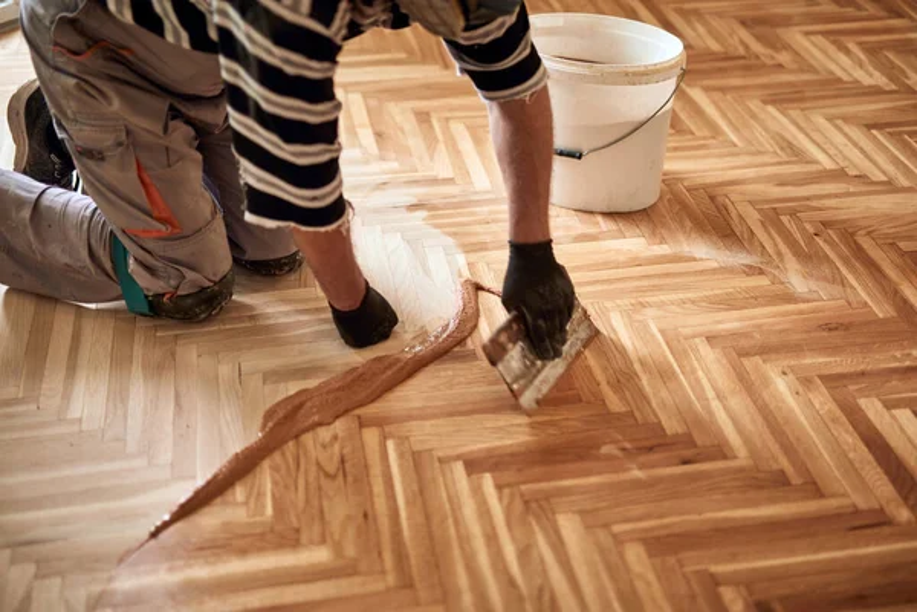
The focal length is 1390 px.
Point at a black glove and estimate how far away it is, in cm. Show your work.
Location: (540, 296)
Edges: (526, 245), (555, 358)
Size in the image = √((555 − 526)² + (358 − 245)²) = 117 px
Real size ≈ 17.0 cm
Distance from the camera = focal length × real size ÷ size in the image = 1390 × 17.0 ÷ 117 = 202.0 cm
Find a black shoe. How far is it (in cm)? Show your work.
Location: (37, 139)
Edges: (19, 89), (55, 185)
Size in the image = √((55 − 19)² + (185 − 89)²) = 103 px
Real size ≈ 16.6 cm
Distance from the camera = focal length × real size ÷ size in the image = 1390 × 16.6 ÷ 103 = 224.0 cm
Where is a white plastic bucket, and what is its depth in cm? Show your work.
Location: (609, 107)
Edges: (604, 16), (613, 211)
Size in the image = √((613 − 604)² + (211 − 16)²) = 195 px
Real size ≈ 33.9 cm
Distance from the camera = focal length × real size ÷ size in the image = 1390 × 33.9 ÷ 195 = 241.6 cm
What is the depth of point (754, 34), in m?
3.236
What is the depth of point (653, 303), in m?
2.242
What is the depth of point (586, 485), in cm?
191.8
